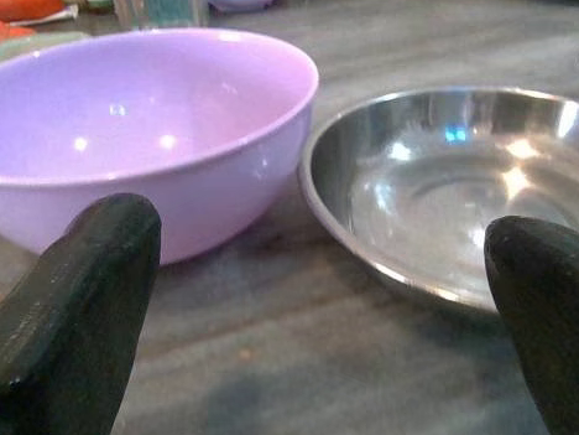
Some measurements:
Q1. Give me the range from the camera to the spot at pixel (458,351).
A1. Approximately 16.0 cm.

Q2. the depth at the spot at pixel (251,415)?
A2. Approximately 14.8 cm.

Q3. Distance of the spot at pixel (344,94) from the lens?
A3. Approximately 33.4 cm.

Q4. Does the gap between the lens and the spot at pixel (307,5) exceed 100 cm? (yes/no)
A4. No.

